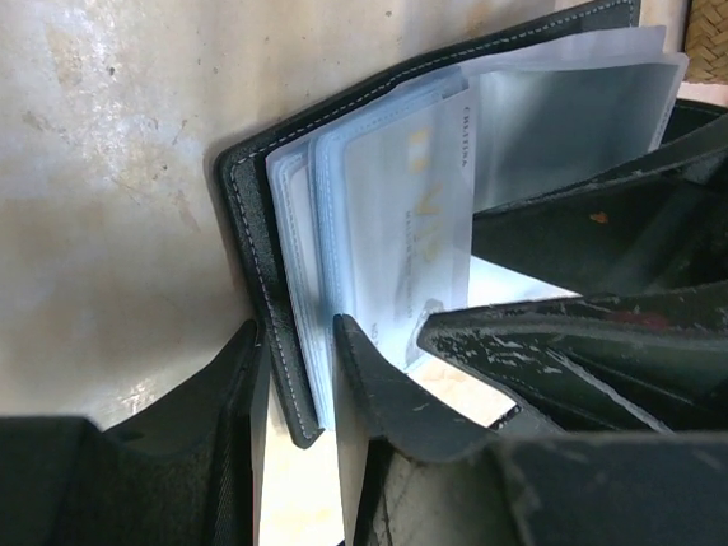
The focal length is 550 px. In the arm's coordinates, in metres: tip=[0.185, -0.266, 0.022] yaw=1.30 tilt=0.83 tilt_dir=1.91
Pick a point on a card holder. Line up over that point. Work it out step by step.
Card holder: pixel (606, 14)
Where the gripper would land: (299, 328)
Offset right in the image ≈ 0.148 m
Offset up in the image ≈ 0.077 m
Image right, in the arm's axes = (cos(yaw), sin(yaw)) = (cos(1.30), sin(1.30)) = (0.267, 0.964)
Image up, in the arm's axes = (-sin(yaw), cos(yaw)) = (-0.964, 0.267)
Move = offset right · image right + offset up · image up = 0.148 · (0.267, 0.964) + 0.077 · (-0.964, 0.267) = (-0.035, 0.163) m
Target = tip + move = (0.185, -0.266) + (-0.035, 0.163) = (0.150, -0.103) m
Length of the move = √((-0.035)² + 0.163²) = 0.167 m
Lined up before moving (within 0.02 m)? 0.167 ≥ 0.02, so no
